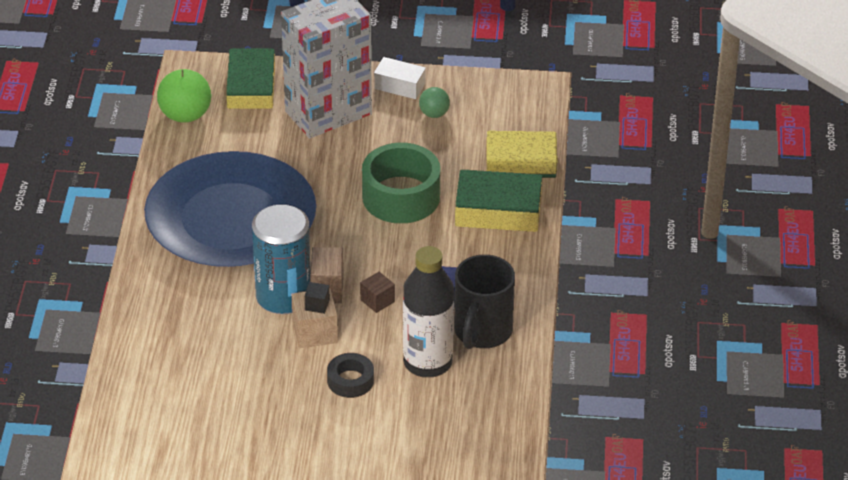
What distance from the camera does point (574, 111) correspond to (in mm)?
4595

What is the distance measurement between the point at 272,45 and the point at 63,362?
83.9 centimetres

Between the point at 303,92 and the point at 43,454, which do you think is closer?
the point at 303,92

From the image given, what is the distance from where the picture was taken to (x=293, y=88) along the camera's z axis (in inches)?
132.37

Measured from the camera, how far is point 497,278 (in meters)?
3.115

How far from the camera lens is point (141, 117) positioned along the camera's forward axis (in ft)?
15.014

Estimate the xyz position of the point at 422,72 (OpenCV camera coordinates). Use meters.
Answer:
(-0.002, -0.216, 3.433)

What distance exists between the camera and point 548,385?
3.063m

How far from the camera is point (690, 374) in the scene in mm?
4135

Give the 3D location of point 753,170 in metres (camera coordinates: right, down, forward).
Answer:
(0.554, -0.117, 4.486)

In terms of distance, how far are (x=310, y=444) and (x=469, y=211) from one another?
40.3 cm

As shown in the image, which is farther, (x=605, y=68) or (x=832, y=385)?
(x=605, y=68)

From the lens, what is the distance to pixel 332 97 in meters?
3.354

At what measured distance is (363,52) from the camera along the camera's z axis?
10.942 ft

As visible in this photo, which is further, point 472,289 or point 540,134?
point 540,134

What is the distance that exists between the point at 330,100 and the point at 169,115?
0.676 ft

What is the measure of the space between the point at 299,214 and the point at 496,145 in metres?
0.342
